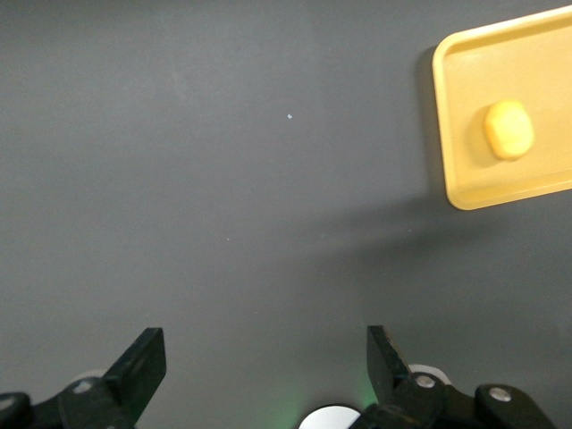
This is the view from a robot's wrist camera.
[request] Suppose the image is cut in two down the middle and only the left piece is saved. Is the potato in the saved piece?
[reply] No.
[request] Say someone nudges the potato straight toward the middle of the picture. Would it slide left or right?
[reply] Left.
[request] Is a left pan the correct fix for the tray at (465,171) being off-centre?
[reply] No.
